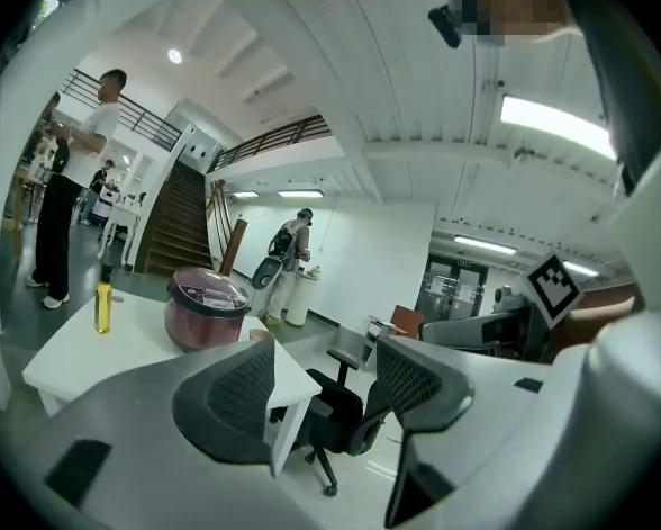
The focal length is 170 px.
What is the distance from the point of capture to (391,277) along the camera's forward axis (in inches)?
105.67

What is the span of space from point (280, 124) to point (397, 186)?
5.71m

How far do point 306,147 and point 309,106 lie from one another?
13.898ft

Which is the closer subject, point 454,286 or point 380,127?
point 380,127

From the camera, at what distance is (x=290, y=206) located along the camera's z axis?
4.04 metres

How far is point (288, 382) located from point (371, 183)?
2629 millimetres

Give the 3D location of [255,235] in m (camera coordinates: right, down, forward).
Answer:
(-2.080, -0.807, 4.428)

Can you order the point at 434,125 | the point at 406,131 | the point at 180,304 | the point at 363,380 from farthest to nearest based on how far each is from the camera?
the point at 363,380
the point at 406,131
the point at 434,125
the point at 180,304

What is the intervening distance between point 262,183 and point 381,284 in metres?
3.81

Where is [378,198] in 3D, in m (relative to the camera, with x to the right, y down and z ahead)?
(0.846, -1.165, 2.804)

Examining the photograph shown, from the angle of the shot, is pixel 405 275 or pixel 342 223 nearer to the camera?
pixel 405 275

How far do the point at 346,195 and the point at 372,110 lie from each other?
2.00 m

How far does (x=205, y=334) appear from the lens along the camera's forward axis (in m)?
0.38

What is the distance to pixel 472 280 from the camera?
403.2 centimetres

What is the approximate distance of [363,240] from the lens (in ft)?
9.92

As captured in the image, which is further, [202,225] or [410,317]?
[202,225]

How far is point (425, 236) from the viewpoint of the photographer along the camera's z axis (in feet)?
8.37

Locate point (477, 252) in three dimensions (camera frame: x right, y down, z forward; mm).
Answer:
(3536, -264, 3354)

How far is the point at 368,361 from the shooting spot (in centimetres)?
222.1

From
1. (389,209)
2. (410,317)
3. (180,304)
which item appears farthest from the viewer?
(389,209)

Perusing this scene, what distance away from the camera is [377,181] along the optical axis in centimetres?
242.4

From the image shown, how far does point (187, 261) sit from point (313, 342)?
2.51m

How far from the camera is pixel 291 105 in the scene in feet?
14.97
